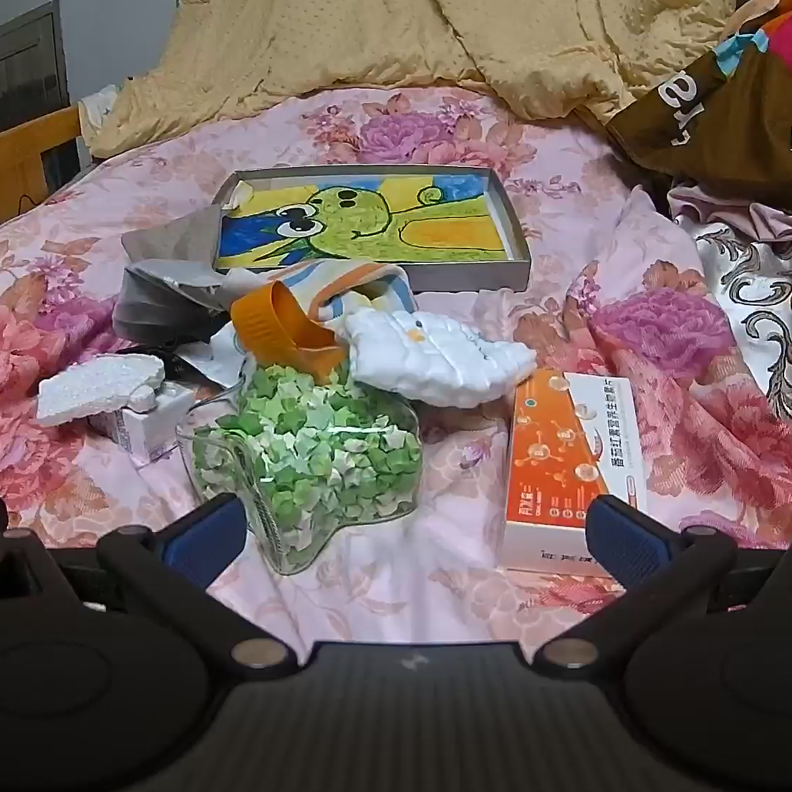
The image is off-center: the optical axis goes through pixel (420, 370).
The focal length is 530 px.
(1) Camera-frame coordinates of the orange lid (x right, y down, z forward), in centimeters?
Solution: (-9.0, -3.1, 34.1)
